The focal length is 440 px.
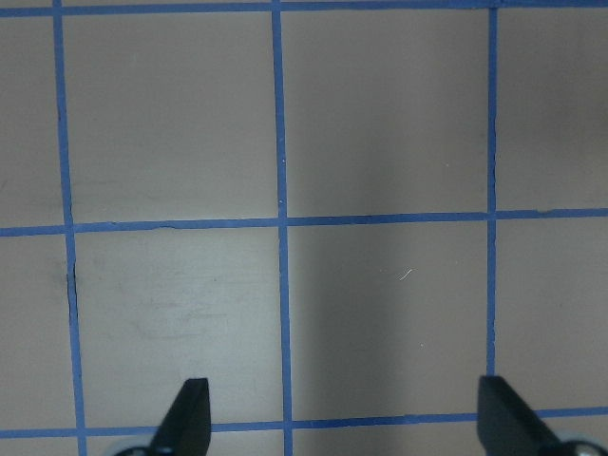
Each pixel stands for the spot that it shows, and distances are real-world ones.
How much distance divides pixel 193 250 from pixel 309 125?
19.3cm

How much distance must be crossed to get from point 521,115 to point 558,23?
0.366ft

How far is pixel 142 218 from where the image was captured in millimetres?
498

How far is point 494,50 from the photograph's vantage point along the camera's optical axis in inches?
19.54

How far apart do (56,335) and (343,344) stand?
1.083 ft

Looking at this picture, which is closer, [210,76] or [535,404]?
[210,76]

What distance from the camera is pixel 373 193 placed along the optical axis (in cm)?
50.3

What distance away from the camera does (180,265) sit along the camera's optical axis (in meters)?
0.502

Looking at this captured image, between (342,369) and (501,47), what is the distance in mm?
410

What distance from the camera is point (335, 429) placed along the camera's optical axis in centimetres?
51.8

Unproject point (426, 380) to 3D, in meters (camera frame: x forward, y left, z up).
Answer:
(0.518, -0.139, -0.181)

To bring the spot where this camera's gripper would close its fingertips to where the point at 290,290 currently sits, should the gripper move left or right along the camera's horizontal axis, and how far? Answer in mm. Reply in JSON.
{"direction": "left", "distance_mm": 32}

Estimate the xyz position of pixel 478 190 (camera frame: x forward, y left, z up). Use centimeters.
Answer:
(50.6, -19.6, 4.2)

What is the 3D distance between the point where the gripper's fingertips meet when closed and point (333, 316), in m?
0.353

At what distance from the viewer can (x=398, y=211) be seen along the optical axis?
505mm

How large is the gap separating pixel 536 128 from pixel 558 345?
256 millimetres

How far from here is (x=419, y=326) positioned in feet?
1.684

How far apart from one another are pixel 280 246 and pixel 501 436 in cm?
38.8

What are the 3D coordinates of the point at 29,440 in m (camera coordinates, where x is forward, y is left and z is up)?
(0.510, 0.325, -0.249)

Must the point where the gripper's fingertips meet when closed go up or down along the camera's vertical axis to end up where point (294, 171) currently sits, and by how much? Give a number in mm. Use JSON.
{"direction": "up", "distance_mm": 122}

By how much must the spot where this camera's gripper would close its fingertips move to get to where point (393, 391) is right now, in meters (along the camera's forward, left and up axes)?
(0.357, -0.089, -0.136)

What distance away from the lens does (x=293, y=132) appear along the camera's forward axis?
1.628ft

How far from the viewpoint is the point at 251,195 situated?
49.9 centimetres
